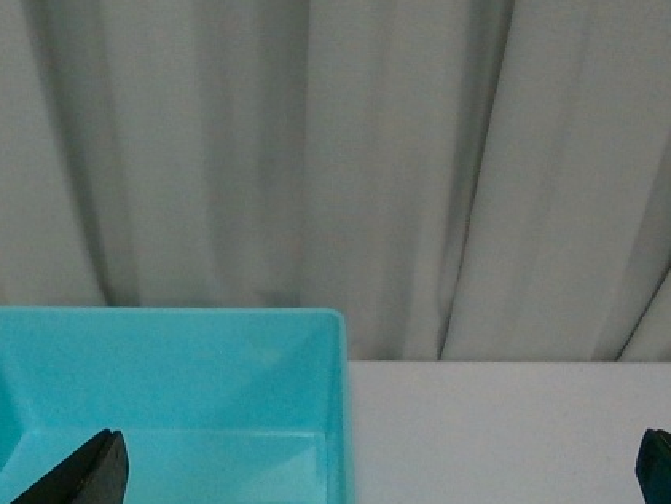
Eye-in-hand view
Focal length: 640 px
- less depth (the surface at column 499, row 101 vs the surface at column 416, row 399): The surface at column 499, row 101
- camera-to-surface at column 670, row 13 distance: 39.9 centimeters
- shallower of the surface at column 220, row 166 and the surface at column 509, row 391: The surface at column 220, row 166
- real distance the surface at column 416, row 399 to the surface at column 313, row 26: 28.6 centimeters
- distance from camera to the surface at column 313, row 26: 40.4 centimeters
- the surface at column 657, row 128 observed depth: 43.5 centimeters
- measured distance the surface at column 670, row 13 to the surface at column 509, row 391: 28.8 centimeters
